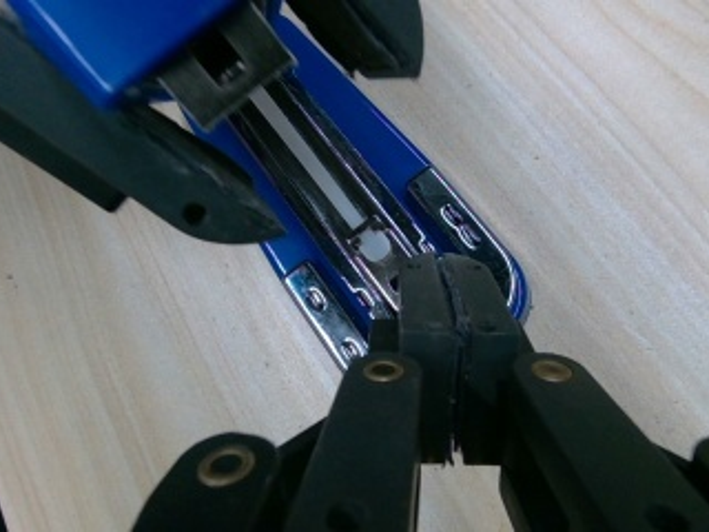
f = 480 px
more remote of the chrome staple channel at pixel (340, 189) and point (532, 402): chrome staple channel at pixel (340, 189)
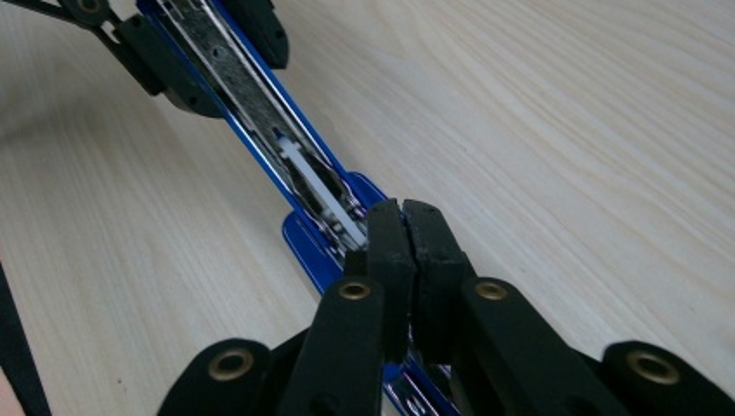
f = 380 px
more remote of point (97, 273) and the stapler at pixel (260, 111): point (97, 273)
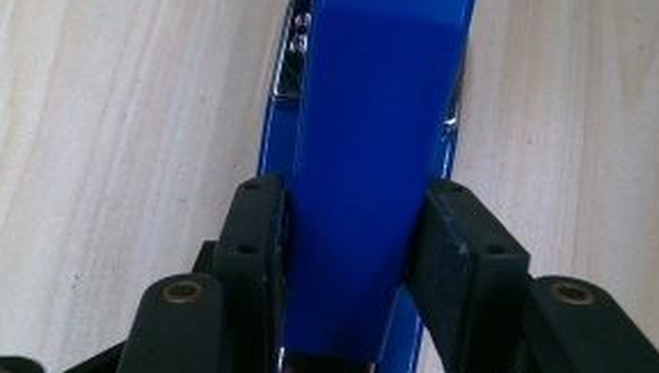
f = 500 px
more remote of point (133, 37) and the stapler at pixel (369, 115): point (133, 37)
